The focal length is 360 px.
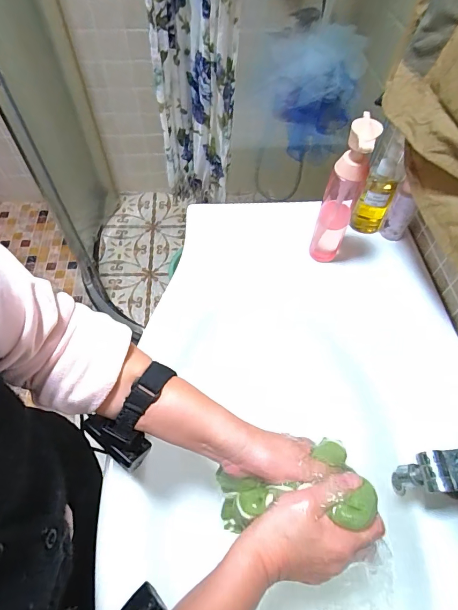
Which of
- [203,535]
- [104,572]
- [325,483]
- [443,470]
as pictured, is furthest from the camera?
[203,535]

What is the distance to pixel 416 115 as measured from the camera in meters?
0.443

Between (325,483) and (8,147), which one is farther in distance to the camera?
(8,147)

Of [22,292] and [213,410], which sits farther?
[213,410]

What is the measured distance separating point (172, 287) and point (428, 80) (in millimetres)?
474

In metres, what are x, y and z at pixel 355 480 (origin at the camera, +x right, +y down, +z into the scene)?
(0.120, 0.166, 0.346)

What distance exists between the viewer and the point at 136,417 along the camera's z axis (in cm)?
34.9

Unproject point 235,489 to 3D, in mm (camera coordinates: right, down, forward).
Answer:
(7, 188, 372)

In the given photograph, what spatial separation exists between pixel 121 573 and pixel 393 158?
700 millimetres

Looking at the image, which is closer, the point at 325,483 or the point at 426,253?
the point at 325,483

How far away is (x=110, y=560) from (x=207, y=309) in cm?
38.8

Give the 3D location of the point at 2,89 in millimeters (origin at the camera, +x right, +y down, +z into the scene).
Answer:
(-546, -520, 879)

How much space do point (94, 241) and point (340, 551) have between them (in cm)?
165.8

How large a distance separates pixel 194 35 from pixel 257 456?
0.565m

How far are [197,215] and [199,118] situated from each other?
0.166m

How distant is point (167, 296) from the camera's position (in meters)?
0.657

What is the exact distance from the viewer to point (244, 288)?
0.668m

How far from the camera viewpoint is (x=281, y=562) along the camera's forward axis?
306mm

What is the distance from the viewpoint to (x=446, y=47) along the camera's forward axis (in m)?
0.407

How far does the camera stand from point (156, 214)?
6.477ft

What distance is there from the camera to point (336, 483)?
1.115ft

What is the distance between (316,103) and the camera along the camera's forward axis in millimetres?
702

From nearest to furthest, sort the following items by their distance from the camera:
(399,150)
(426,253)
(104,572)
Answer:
(104,572) < (399,150) < (426,253)
